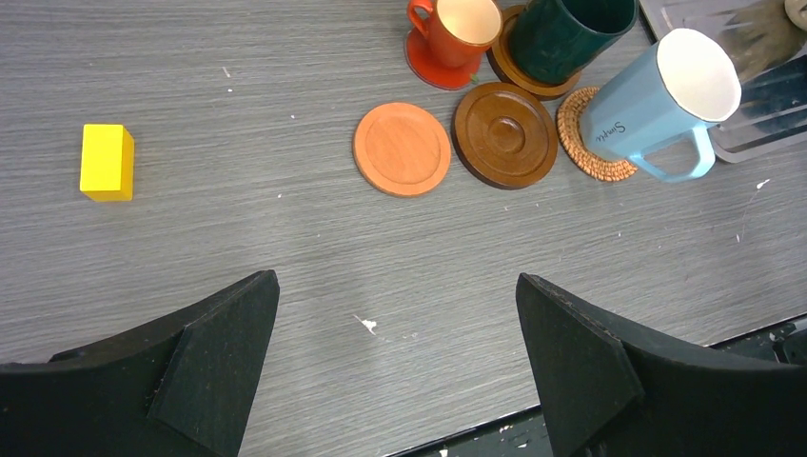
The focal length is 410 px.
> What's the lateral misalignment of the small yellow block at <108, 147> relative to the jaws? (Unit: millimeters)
206 mm left
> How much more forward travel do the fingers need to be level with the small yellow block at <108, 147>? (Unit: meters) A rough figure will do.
0.15 m
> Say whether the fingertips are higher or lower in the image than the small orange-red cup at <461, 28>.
lower
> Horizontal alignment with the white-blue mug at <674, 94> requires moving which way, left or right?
right
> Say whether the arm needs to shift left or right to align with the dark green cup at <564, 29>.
right
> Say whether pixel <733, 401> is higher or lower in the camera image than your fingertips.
lower
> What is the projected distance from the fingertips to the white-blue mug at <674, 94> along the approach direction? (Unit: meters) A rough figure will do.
0.20 m
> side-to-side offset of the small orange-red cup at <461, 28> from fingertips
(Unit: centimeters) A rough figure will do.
5 cm right
